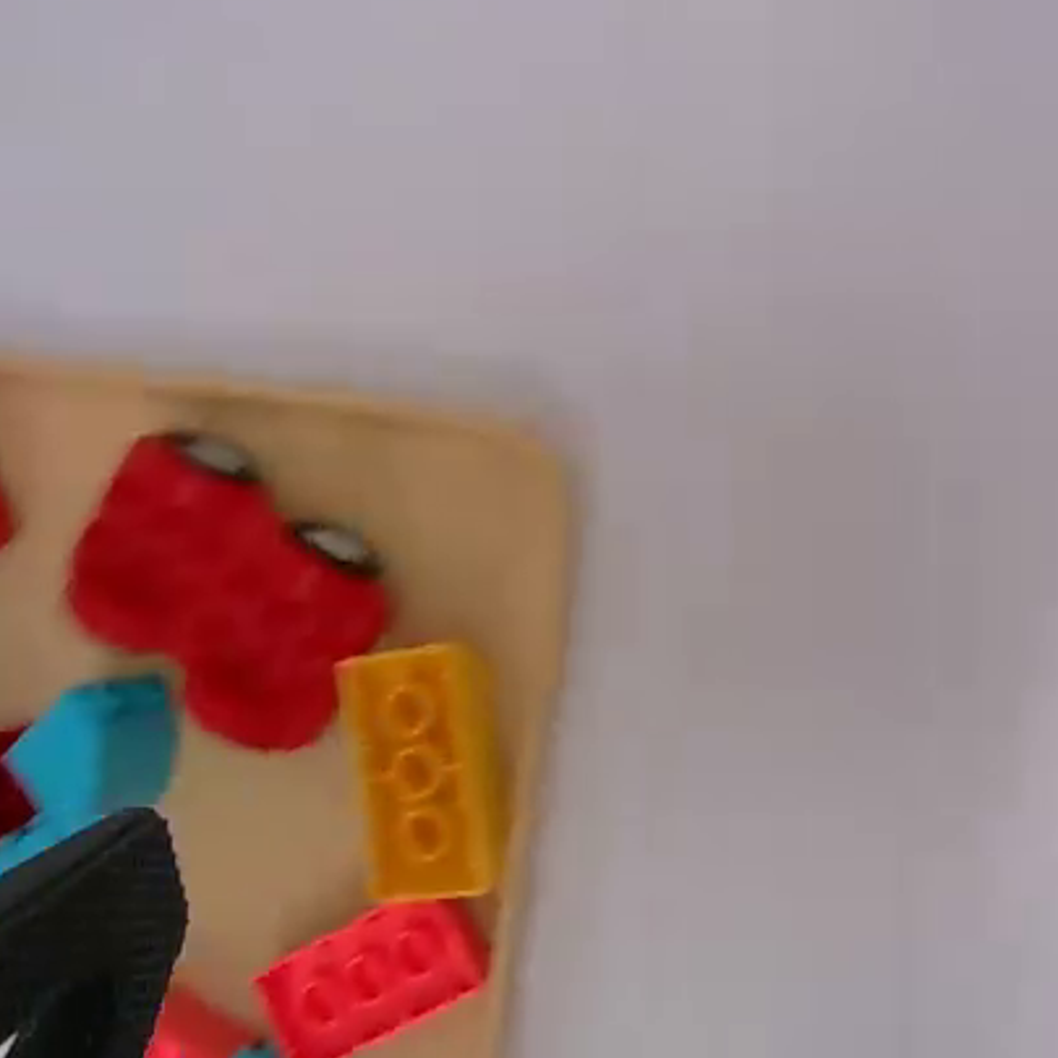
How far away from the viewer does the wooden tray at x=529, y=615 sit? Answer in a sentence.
It's about 281 mm away.
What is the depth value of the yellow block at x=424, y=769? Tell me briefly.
Somewhere near 268 mm.
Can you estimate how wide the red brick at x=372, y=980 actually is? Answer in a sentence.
I'd estimate 32 mm.
